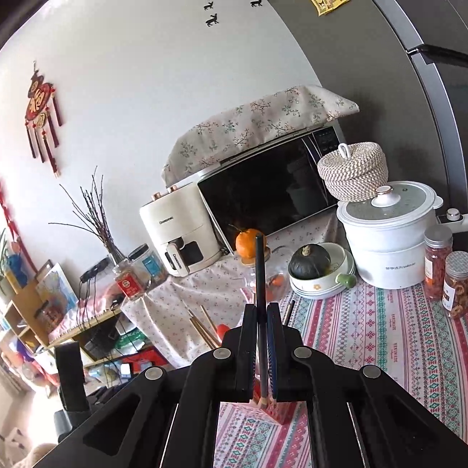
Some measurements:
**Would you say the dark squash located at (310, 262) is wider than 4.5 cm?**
yes

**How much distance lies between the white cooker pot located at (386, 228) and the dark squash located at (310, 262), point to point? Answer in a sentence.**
The distance from the white cooker pot located at (386, 228) to the dark squash located at (310, 262) is 19.9 cm.

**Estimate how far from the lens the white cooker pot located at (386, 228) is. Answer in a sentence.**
The depth of the white cooker pot located at (386, 228) is 34.4 cm.

